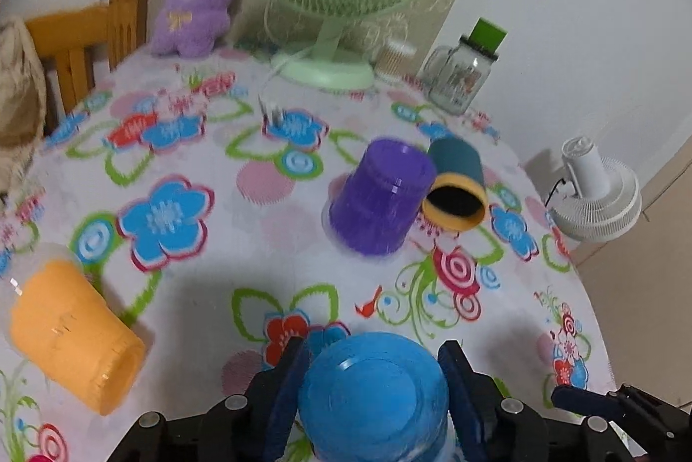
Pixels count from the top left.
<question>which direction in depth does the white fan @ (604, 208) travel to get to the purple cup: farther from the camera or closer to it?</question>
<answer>closer</answer>
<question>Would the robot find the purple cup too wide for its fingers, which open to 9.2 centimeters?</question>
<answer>nope</answer>
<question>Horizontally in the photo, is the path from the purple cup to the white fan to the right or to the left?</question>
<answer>right</answer>
